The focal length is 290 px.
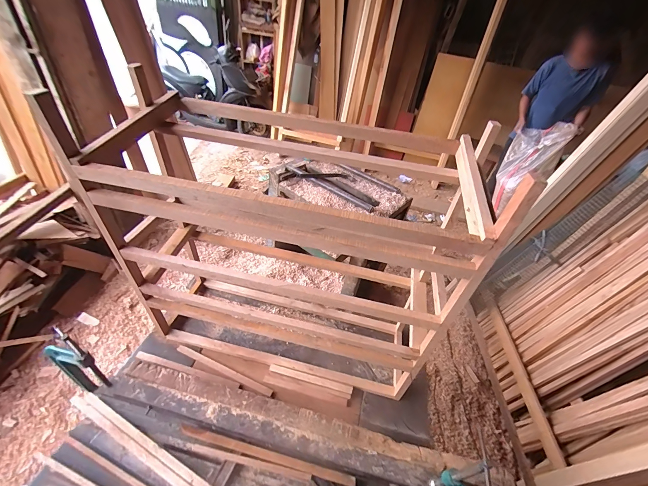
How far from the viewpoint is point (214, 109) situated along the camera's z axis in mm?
636

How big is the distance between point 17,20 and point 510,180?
2.985m

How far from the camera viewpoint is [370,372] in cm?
81.5

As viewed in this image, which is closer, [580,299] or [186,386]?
[186,386]

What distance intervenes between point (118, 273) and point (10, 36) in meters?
1.259

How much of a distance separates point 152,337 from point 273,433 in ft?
1.412

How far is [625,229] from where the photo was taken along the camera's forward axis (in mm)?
1231

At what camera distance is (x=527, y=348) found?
142.5 cm

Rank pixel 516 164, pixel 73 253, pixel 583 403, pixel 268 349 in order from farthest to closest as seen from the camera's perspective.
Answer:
pixel 516 164
pixel 73 253
pixel 583 403
pixel 268 349

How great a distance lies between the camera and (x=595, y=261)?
128.8cm

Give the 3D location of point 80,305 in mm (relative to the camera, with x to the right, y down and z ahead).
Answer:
(-1439, 371, 1722)

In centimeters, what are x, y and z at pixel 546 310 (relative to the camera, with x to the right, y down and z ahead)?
(108.0, 32.7, 141.4)

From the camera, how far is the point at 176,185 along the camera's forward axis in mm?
436

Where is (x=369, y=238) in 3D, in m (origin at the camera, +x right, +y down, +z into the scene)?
(0.068, -0.007, 0.432)

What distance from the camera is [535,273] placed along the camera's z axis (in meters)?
1.545

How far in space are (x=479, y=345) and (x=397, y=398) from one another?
112.1 centimetres

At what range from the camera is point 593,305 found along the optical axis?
1226 millimetres

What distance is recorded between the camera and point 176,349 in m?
0.788

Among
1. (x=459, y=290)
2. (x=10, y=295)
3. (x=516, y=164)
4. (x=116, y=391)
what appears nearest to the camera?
(x=459, y=290)

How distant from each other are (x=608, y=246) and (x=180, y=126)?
1.693 metres

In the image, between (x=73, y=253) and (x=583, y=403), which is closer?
(x=583, y=403)

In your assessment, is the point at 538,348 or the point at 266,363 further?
the point at 538,348

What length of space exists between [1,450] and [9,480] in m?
0.144
